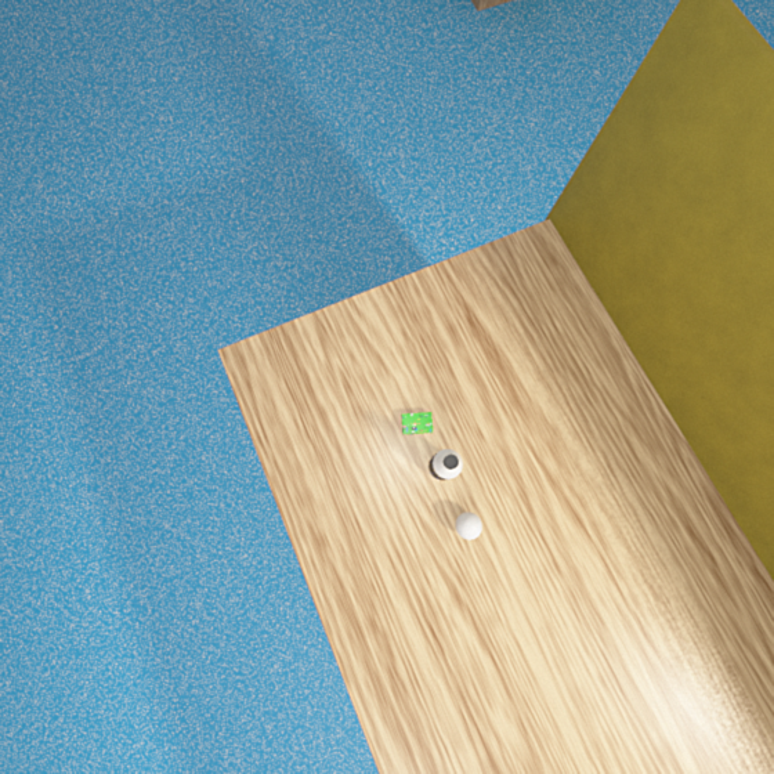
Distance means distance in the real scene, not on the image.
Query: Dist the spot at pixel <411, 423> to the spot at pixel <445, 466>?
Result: 166 millimetres.
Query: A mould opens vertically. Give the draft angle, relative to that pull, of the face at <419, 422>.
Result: 90°.
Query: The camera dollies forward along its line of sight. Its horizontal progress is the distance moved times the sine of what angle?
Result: 15°.
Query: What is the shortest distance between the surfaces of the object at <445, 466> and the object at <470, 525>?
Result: 78 millimetres.
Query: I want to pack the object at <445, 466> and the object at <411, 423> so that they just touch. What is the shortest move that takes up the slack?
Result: 49 millimetres.
